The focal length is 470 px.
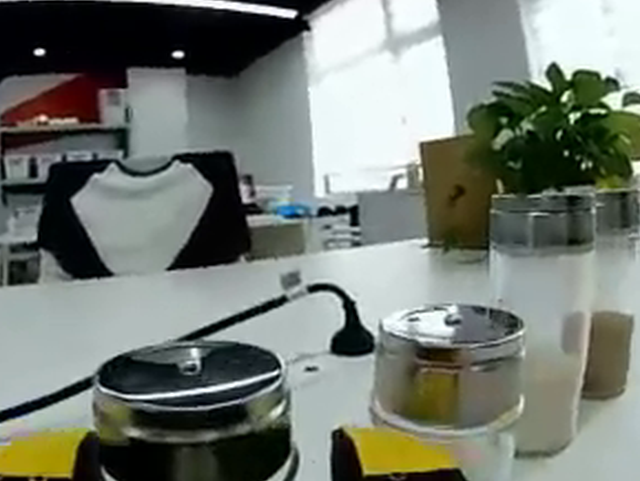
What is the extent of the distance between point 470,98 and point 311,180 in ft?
6.496

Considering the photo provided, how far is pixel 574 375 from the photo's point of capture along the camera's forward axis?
0.196 meters

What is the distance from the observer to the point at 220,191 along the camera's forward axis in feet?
3.330

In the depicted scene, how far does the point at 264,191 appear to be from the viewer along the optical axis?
3624mm

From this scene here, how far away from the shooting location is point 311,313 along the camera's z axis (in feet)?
1.699

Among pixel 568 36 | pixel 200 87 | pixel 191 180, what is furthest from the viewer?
pixel 200 87

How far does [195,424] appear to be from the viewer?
3.07 inches

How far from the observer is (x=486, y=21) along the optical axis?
2.563 metres

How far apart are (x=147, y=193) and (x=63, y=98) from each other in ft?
14.007

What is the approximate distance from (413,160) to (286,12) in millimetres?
1725

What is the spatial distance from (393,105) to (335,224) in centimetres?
110.4

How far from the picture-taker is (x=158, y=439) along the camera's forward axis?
77mm

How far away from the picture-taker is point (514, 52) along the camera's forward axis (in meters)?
2.438

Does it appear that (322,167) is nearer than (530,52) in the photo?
No

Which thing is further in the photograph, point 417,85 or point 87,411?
point 417,85

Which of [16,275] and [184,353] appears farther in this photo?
[16,275]

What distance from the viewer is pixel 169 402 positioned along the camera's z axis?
80 millimetres

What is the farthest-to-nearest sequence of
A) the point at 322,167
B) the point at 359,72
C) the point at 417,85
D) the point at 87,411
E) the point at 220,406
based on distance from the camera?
the point at 322,167 → the point at 359,72 → the point at 417,85 → the point at 87,411 → the point at 220,406

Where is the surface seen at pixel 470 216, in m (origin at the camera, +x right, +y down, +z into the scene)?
(0.336, -0.051, 0.995)

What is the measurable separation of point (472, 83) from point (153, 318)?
2.755 metres

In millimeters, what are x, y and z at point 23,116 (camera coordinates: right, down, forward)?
(-3078, -1329, 4060)

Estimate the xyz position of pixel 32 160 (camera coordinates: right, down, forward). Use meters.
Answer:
(-2.871, -0.813, 4.000)

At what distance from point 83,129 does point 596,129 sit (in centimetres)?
475.2
